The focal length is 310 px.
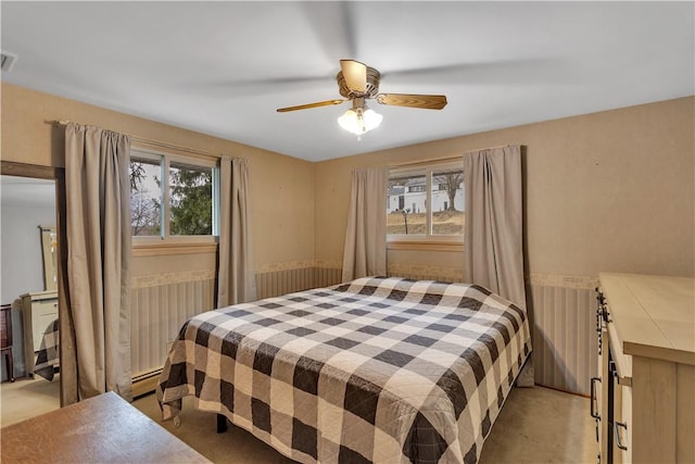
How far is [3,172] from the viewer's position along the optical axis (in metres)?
2.02

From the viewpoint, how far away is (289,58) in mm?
1745

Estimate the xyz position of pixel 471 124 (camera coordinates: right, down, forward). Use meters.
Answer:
(1.13, -0.97, 2.83)

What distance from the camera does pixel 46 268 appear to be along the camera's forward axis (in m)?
2.21

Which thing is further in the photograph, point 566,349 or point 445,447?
point 566,349

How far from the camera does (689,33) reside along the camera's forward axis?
1520 mm

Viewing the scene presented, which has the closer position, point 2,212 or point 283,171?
point 2,212

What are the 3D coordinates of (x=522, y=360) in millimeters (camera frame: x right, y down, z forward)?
(1371, 1001, 2439)

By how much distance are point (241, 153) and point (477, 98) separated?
2409mm

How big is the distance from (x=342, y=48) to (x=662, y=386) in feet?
5.86

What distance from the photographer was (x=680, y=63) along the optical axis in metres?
1.80

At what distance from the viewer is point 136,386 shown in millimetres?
2574

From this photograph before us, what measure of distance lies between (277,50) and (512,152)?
2.20 meters

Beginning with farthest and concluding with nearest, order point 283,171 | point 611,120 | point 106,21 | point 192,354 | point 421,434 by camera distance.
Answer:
1. point 283,171
2. point 611,120
3. point 192,354
4. point 106,21
5. point 421,434

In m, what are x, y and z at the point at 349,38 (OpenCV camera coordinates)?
(0.01, -0.96, 1.56)

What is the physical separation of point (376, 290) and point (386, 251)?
0.65 metres

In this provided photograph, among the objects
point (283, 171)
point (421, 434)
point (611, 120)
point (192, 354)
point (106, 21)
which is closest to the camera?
point (421, 434)

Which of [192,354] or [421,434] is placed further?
[192,354]

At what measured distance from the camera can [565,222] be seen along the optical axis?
266cm

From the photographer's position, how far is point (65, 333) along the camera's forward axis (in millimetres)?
2252

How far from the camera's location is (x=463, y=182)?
10.5ft

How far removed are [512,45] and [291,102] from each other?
1469mm

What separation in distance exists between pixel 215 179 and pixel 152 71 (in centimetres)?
146
